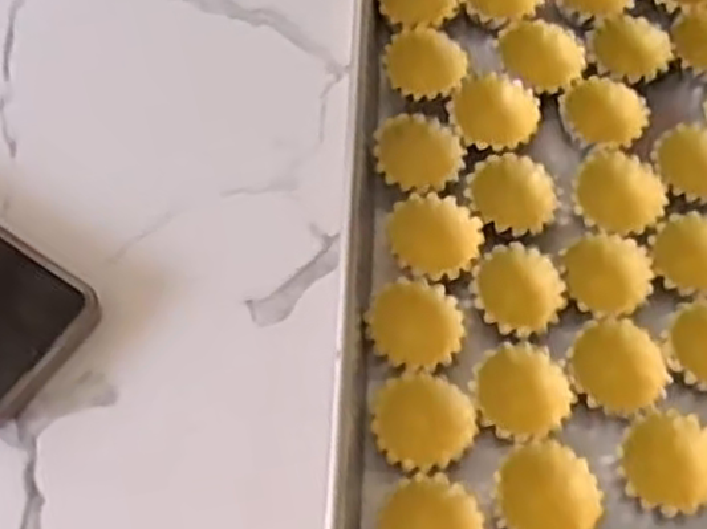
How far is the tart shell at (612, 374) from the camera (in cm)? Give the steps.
Edges: (568, 368), (668, 368)
Physical size ≈ 4.5 cm
Size in pixels = 668 − 568 = 100 px
Focal length ≈ 1020 px
Depth = focal length × physical size ÷ size in pixels = 1020 × 4.5 ÷ 100 = 45.9 cm
